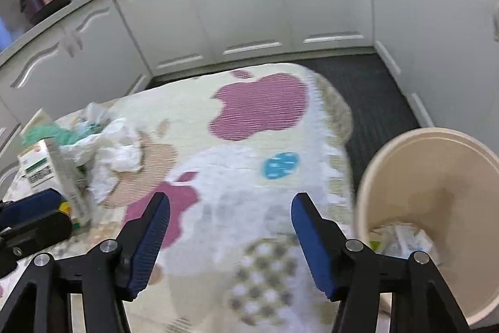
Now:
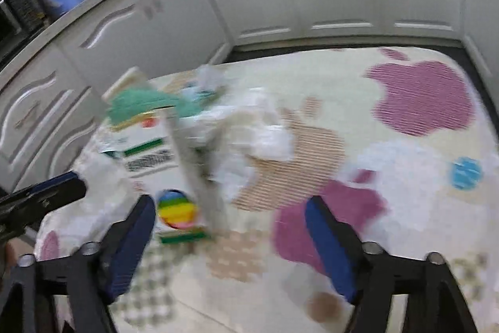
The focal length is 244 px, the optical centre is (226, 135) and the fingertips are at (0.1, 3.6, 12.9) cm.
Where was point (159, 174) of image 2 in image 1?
[45, 183]
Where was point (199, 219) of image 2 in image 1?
[72, 214]
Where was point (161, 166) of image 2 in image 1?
[46, 177]
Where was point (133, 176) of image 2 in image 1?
[33, 186]
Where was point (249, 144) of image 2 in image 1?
[109, 161]
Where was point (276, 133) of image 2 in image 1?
[128, 151]
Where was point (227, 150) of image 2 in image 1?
[98, 167]
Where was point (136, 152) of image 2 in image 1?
[33, 170]
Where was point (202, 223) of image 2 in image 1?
[74, 217]
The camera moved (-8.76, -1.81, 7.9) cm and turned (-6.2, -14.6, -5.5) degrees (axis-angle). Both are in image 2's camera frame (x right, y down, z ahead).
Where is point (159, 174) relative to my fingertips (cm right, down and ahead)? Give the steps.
Same point in image 1: (45, 183)
Lens distortion: too large to triangulate
Estimated depth ≈ 16.9 cm
Right of the camera ≈ -4.8 cm
Down from the camera ≈ 2.8 cm
From the fingertips = (right, down, depth) − fingertips = (-4.8, 2.8, 16.9) − (0.1, 3.6, 12.9) = (-4.9, -0.8, 4.0) cm
Would the fingertips close on that exact spot? no
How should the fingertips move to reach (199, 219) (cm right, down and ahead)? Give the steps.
Same point in image 1: (72, 214)
Lens distortion: too large to triangulate
Estimated depth ≈ 16.9 cm
Right of the camera ≈ -2.0 cm
Down from the camera ≈ 6.0 cm
From the fingertips = (right, down, depth) − fingertips = (-2.0, 6.0, 16.9) − (0.1, 3.6, 12.9) = (-2.1, 2.4, 4.0) cm
Would the fingertips close on that exact spot? no
